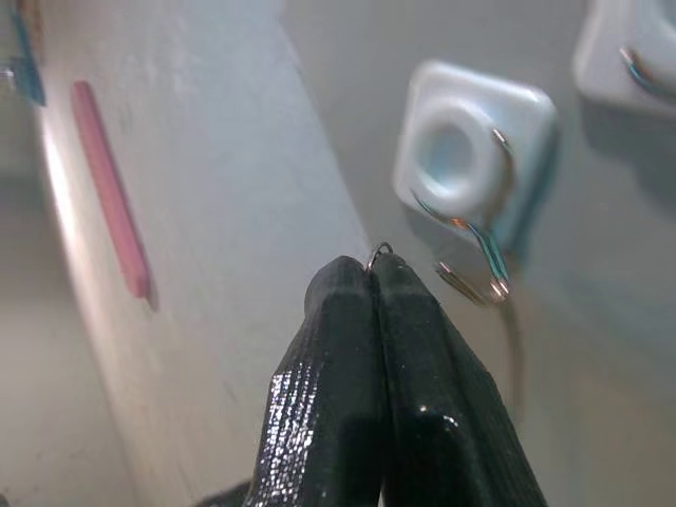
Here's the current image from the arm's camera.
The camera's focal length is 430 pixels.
From the camera, how far is the spot at (439,173)? Measure in millimetres.
Answer:
About 107 millimetres.
the depth at the spot at (507,238)? Measure in millimetres.
Answer:
It's 103 millimetres away.
Distance of the spot at (294,138) from the lens? Measure in millimetres.
Answer:
The camera is 172 millimetres from the spot at (294,138).
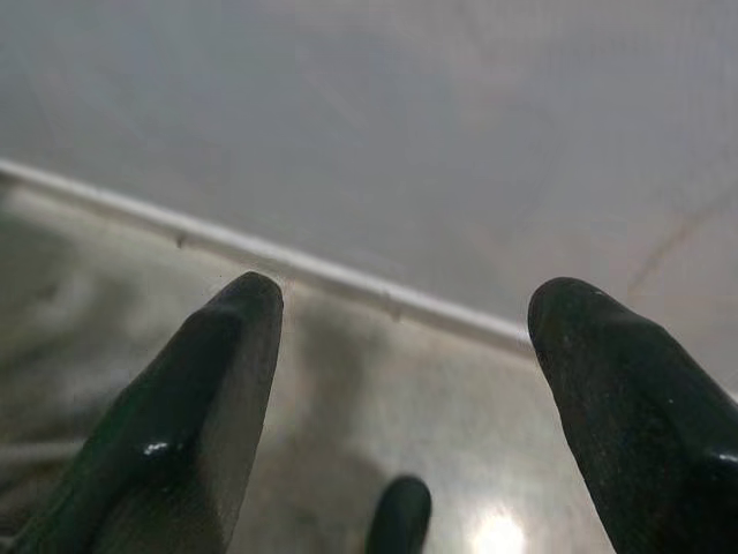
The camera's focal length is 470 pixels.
From the camera, how far is the spot at (233,326)? Measure in millimetres.
Answer:
About 72 millimetres.
the depth at the spot at (406,478)? Measure in millimetres.
Answer:
It's 602 millimetres away.
Distance of the spot at (248,290) from the lens? Measure in millimetres.
Answer:
The camera is 86 millimetres from the spot at (248,290).
